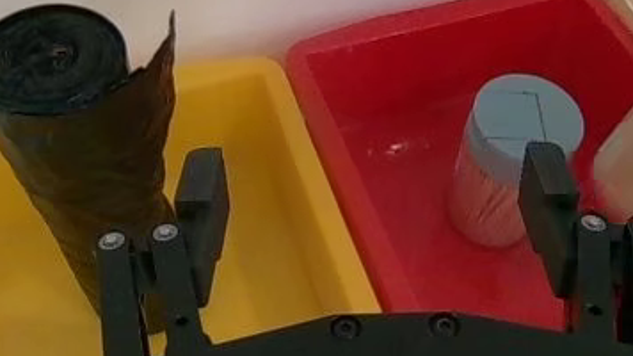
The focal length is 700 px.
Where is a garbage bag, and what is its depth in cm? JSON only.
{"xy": [77, 143], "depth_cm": 20.6}
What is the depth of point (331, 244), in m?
0.281
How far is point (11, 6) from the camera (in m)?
0.287
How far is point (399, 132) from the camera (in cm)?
41.4
